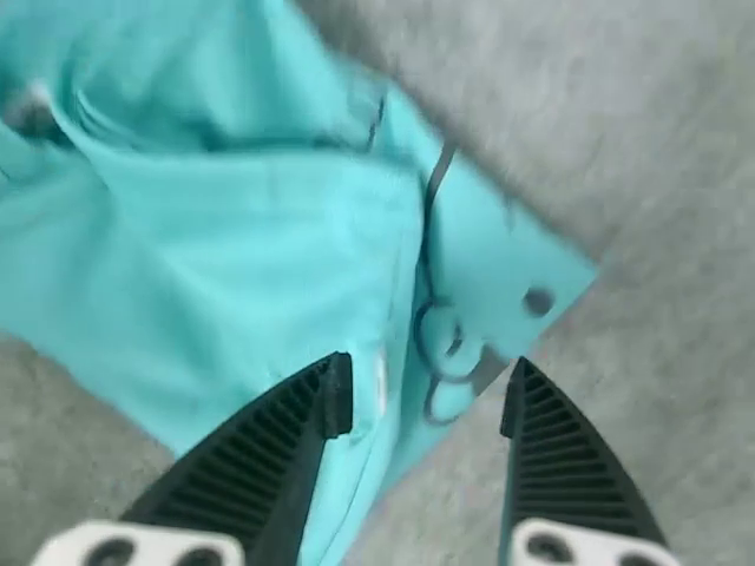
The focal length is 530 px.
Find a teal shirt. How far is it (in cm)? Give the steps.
Pixel: (237, 248)
Edges: (95, 393), (358, 63)
Apparent span = √((358 - 95)² + (393 - 63)²) = 422 px
Physical span ≈ 13.4 cm
Distance = focal length × physical span / apparent span = 530 × 13.4 / 422 = 16.8 cm
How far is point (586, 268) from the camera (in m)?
0.175
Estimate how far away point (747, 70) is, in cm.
16.2
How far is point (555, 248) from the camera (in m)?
0.169
